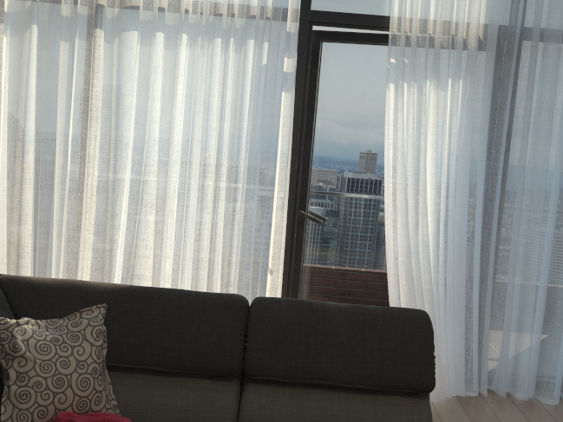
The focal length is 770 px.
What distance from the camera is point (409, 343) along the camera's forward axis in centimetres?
260

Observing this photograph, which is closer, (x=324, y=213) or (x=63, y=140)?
(x=63, y=140)

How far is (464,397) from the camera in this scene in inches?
167

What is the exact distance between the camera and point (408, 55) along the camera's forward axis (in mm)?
4114

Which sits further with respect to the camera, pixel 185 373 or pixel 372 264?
pixel 372 264

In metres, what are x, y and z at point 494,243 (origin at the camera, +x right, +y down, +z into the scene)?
(1.15, 0.18, 4.16)

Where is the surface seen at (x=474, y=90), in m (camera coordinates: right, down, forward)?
(1.01, -0.63, 4.04)

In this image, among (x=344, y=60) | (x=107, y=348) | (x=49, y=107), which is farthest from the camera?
(x=344, y=60)

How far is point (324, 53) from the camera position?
4.57m

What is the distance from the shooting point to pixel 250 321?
2.65m

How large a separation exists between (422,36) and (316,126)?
878mm

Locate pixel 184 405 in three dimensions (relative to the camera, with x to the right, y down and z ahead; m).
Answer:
(-0.32, 0.64, 2.52)

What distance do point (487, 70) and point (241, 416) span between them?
7.90ft

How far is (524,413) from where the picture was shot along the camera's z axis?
4.04 metres

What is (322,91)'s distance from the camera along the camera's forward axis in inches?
181

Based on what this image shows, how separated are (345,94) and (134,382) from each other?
252 cm

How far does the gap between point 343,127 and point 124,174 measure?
4.31 ft

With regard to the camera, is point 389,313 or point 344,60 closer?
point 389,313

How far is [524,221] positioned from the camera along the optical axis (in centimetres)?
422

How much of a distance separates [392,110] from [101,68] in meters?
1.58

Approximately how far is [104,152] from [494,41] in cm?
214

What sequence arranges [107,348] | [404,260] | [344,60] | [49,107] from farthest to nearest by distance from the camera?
[344,60], [49,107], [404,260], [107,348]

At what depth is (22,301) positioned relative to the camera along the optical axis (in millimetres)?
2648
